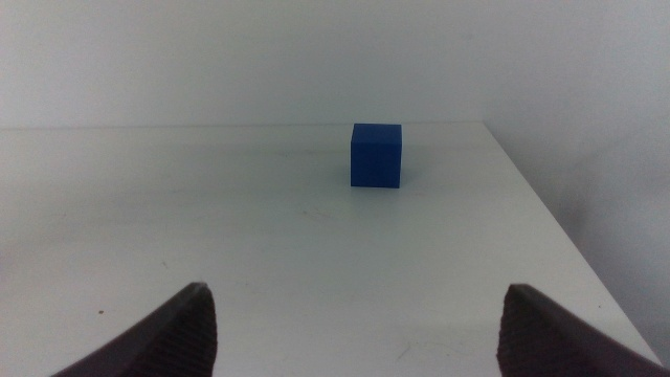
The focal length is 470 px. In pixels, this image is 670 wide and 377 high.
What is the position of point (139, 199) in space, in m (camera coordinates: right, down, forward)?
(-0.190, 0.009, 0.479)

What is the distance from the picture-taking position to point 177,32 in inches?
23.53

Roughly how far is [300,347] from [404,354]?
0.066 metres

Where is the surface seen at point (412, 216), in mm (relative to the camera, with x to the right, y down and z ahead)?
(79, 24, 442)

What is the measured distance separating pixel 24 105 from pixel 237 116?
29.0 centimetres

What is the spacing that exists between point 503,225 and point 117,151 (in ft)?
1.487

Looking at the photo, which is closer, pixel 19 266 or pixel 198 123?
pixel 19 266

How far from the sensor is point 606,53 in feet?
1.920

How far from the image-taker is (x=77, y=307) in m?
0.343

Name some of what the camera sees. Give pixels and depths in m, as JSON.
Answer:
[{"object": "blue cube", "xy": [376, 155], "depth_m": 0.468}]

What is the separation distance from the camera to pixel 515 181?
49.6cm

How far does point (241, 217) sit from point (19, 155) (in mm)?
330

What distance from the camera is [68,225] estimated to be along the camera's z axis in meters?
0.439

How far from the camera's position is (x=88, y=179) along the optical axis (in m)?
0.521

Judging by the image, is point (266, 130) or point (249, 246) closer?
point (249, 246)

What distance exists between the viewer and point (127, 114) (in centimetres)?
65.2

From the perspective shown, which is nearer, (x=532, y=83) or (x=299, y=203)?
(x=299, y=203)

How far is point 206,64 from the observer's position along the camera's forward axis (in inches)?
24.27
